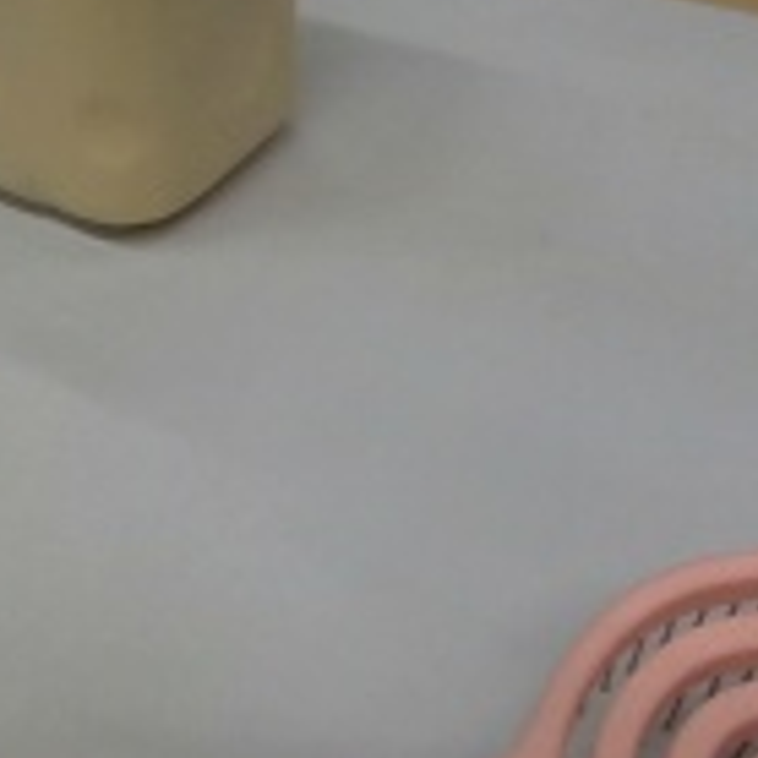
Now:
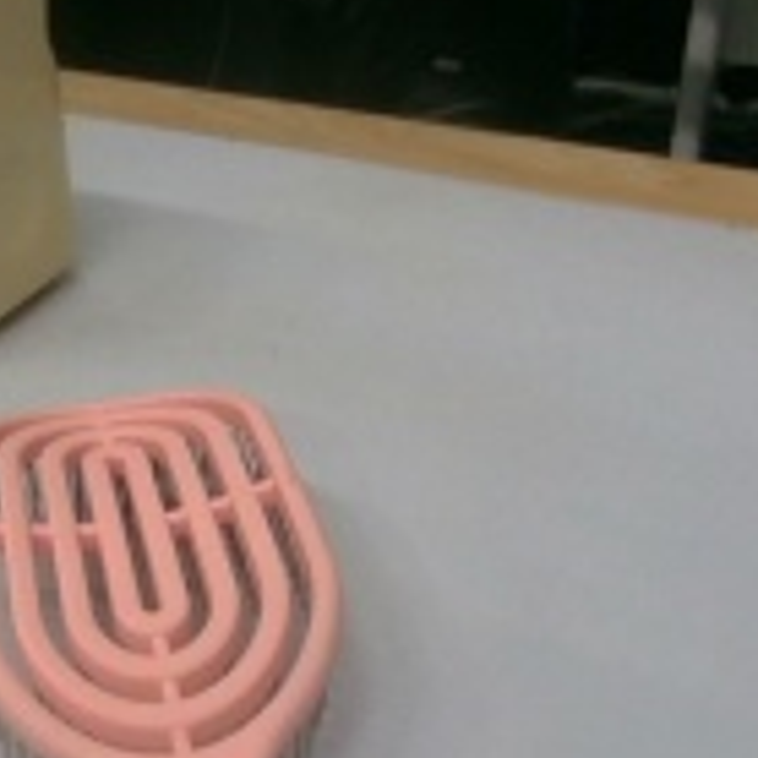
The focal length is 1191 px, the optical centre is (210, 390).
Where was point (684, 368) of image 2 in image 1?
out of view
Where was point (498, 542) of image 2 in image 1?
out of view
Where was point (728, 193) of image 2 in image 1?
out of view
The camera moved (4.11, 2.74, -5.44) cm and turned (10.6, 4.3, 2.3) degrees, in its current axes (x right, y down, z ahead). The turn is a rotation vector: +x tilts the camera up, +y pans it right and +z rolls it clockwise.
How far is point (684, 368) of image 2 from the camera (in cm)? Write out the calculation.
Match in image 1: out of view, so can't triangulate
Depth ≈ 33.6 cm
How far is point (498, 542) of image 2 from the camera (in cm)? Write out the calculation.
Match in image 1: out of view, so can't triangulate
Depth ≈ 28.1 cm
